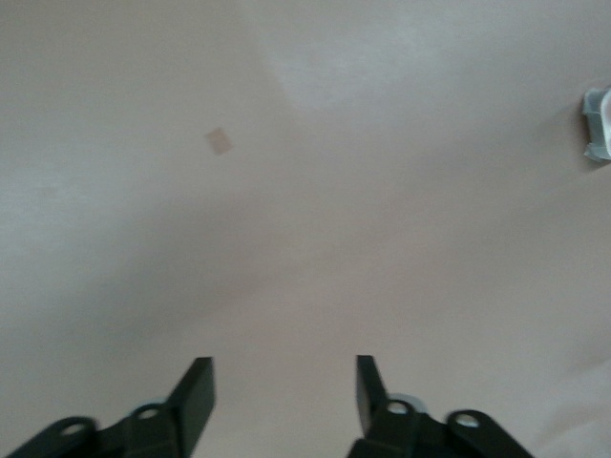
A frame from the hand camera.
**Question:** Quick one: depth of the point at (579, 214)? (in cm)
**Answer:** 55.2 centimeters

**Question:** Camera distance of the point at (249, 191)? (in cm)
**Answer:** 48.8 centimeters

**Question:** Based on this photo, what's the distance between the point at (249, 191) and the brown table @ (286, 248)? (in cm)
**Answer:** 9.4 centimeters

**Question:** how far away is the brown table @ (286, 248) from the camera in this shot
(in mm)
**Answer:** 513 millimeters

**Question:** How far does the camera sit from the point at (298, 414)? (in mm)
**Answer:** 585 millimeters

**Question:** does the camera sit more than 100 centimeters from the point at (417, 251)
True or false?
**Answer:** false

